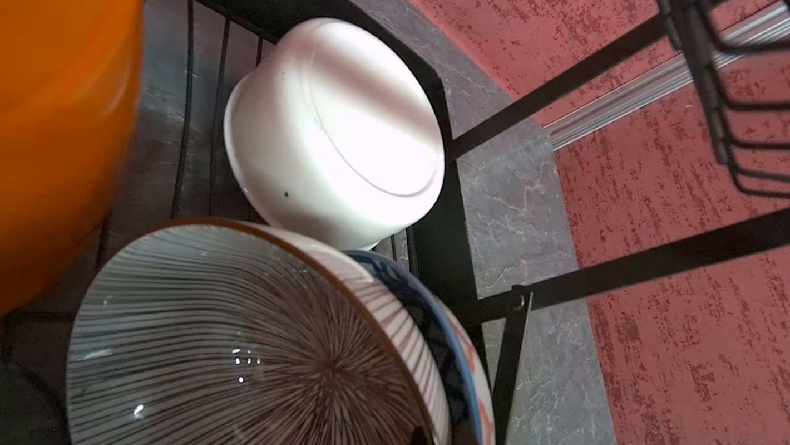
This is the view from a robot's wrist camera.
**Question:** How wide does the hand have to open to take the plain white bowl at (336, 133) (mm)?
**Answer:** 109mm

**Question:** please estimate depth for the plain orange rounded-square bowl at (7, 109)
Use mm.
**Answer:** 64mm

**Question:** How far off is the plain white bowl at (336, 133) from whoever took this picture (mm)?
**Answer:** 157mm

